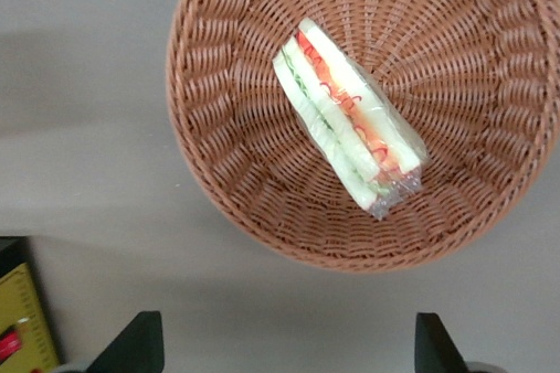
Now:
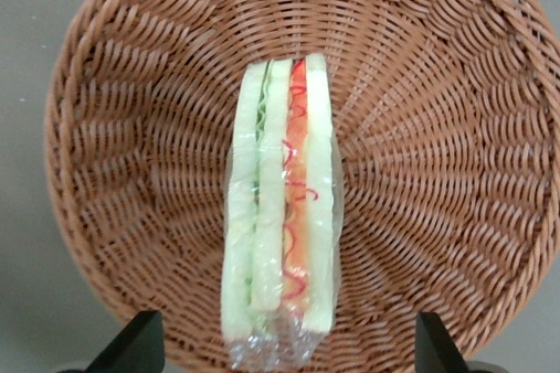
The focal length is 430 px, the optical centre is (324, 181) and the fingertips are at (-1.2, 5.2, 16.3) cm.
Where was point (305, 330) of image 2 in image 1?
[405, 171]
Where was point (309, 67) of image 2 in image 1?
[305, 31]
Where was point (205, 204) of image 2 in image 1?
[315, 164]
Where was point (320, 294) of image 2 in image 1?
[399, 146]
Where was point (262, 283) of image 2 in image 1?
[362, 166]
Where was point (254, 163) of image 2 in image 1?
[314, 109]
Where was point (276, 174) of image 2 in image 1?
[330, 104]
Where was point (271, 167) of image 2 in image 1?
[324, 103]
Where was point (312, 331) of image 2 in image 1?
[409, 170]
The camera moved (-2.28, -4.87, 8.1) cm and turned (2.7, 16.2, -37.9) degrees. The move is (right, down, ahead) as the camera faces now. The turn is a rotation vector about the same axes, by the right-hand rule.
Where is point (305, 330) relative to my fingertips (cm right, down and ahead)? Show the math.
In image 1: (405, 171)
Lens distortion: small
With the camera's turn undone = (405, 171) rotated by (-2.7, -16.2, 37.9) degrees = (274, 203)
Disparity in y = 203 - 330 = -127 px
Pixels from centre = 203 - 181 = 22 px
Depth = (focal length · move down - pixels from centre · move ahead) / disparity = (430 · (-4.87) - 22 · 8.1) / (-127) = (-2094.1 - 178.2) / (-127) = -2272.3 / (-127) = 17.9 cm
Right of the camera = (x - centre x) · depth / focal length = (305 - 324) · 17.9 / 430 = -0.8 cm
Down from the camera = (y - centre y) · depth / focal length = (330 - 181) · 17.9 / 430 = 6.2 cm
From the fingertips = (right, down, depth) - fingertips = (-0.8, 6.2, 17.9) - (-1.2, 5.2, 16.3) = (0.4, 1.0, 1.6) cm
Between the fingers? maybe
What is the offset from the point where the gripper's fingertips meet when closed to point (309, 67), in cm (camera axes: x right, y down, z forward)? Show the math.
In image 1: (305, 31)
Lens distortion: small
With the camera's turn undone = (305, 31) rotated by (-2.7, -16.2, 37.9) degrees = (282, 30)
Disparity in y = 30 - 67 = -37 px
Pixels from centre = 30 - 181 = -151 px
Depth = (focal length · move down - pixels from centre · move ahead) / disparity = (430 · (-4.87) - (-151) · 8.1) / (-37) = (-2094.1 - (-1223.1)) / (-37) = -871 / (-37) = 23.5 cm
Right of the camera = (x - centre x) · depth / focal length = (309 - 324) · 23.5 / 430 = -0.8 cm
Down from the camera = (y - centre y) · depth / focal length = (67 - 181) · 23.5 / 430 = -6.2 cm
From the fingertips = (right, down, depth) - fingertips = (-0.8, -6.2, 23.5) - (-1.2, 5.2, 16.3) = (0.4, -11.4, 7.2) cm
Between the fingers? no
